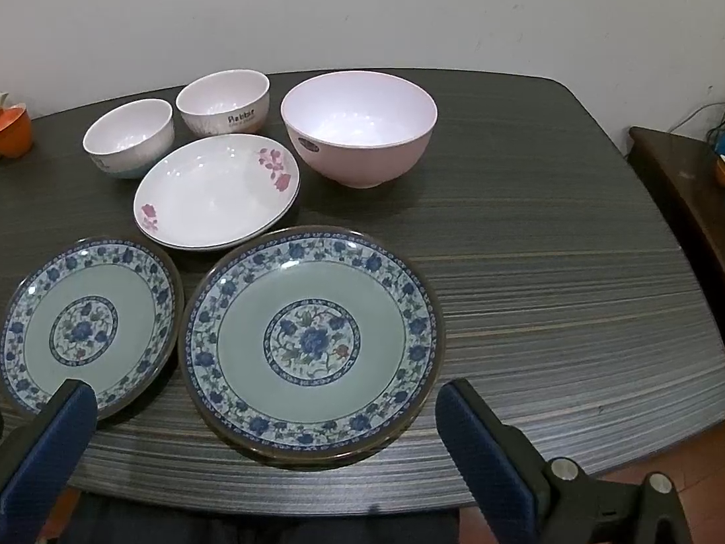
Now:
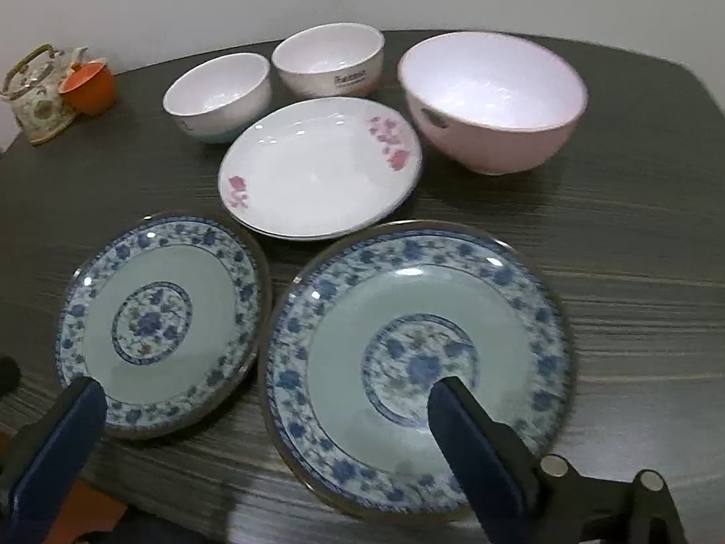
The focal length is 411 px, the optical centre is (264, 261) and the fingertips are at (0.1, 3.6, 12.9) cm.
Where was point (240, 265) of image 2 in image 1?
[155, 275]
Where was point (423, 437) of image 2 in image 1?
[320, 392]
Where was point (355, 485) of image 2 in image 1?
[270, 434]
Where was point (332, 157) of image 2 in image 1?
[227, 183]
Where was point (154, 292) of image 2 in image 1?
[84, 305]
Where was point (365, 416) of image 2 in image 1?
[270, 381]
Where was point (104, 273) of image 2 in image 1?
[38, 294]
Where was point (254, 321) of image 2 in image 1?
[171, 317]
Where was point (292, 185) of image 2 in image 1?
[195, 208]
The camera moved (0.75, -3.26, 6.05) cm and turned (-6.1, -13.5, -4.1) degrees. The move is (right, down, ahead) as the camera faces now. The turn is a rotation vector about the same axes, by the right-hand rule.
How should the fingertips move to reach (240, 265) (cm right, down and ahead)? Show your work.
Match in image 1: (155, 275)
Lens distortion: small
Without the rotation = (155, 275) rotated by (6.1, 13.5, 4.1) degrees = (255, 227)
Disparity in y = 227 − 265 = -38 px
Pixels from centre = 227 − 261 = -34 px
Depth = (focal length × move down − pixels from centre × move ahead) / disparity = (411 × (-3.26) − (-34) × 6.05) / (-38) = (-1339.86 − (-205.7)) / (-38) = -1134.16 / (-38) = 29.8 cm
Right of the camera = (x − centre x) × depth / focal length = (240 − 264) × 29.8 / 411 = -1.7 cm
Down from the camera = (y − centre y) × depth / focal length = (265 − 261) × 29.8 / 411 = 0.3 cm
Offset = (right, down, depth) − fingertips = (-1.7, 0.3, 29.8) − (0.1, 3.6, 12.9) = (-1.8, -3.3, 16.9) cm
Between the fingers? no
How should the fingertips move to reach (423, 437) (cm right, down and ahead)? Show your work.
Match in image 1: (320, 392)
Lens distortion: too large to triangulate
Depth ≈ 20.5 cm
Right of the camera ≈ 9.0 cm
Down from the camera ≈ 9.9 cm
Offset = (right, down, depth) − fingertips = (9.0, 9.9, 20.5) − (0.1, 3.6, 12.9) = (8.9, 6.3, 7.6) cm
Between the fingers? no
